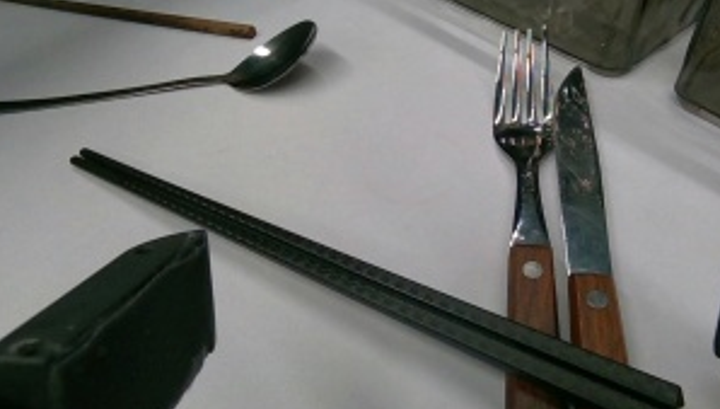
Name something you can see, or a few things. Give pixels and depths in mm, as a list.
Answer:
- fork (525, 160): 187 mm
- knife (578, 182): 175 mm
- spoon (271, 59): 244 mm

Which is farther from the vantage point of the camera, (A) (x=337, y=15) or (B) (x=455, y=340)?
(A) (x=337, y=15)

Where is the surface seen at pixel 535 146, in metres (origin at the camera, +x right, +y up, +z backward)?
(0.065, 0.022, -0.191)

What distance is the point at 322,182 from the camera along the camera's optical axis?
0.664 ft

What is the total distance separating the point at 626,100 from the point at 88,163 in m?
0.22

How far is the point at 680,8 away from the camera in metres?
0.21

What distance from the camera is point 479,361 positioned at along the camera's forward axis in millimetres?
144

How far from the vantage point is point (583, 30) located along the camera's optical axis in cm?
21.2

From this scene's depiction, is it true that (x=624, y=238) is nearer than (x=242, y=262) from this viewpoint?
Yes

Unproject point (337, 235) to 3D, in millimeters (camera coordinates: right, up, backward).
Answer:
(-7, -11, -184)

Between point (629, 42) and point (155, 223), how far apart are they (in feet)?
0.65

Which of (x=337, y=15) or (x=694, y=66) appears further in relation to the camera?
(x=337, y=15)

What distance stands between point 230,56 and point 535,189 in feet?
0.57

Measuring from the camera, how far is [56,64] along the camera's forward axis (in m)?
0.30

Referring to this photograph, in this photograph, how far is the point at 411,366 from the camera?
147 millimetres

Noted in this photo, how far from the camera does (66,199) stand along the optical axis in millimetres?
222

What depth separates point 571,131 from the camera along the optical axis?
191mm

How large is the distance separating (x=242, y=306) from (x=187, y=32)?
189mm
